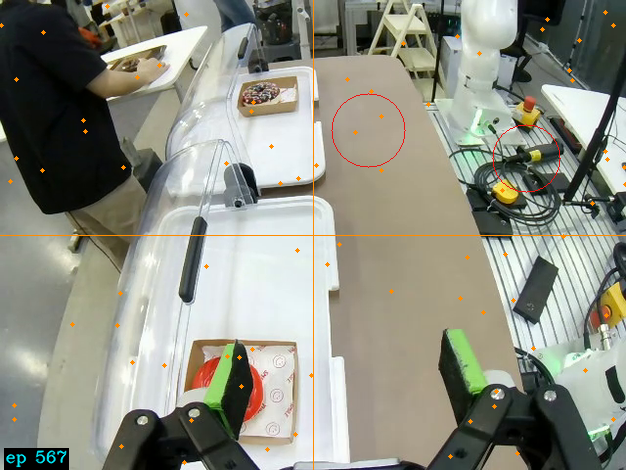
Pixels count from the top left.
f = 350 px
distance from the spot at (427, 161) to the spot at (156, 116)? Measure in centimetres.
236.4cm
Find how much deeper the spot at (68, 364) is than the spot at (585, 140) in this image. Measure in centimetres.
57.9cm
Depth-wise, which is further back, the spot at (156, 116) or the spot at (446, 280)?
the spot at (156, 116)
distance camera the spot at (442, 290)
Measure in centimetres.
50.0cm
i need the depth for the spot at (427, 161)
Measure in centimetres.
66.5cm
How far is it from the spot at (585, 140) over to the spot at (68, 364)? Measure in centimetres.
228.5cm
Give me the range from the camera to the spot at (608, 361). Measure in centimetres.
37.3cm
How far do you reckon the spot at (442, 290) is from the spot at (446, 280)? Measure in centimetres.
1.9cm
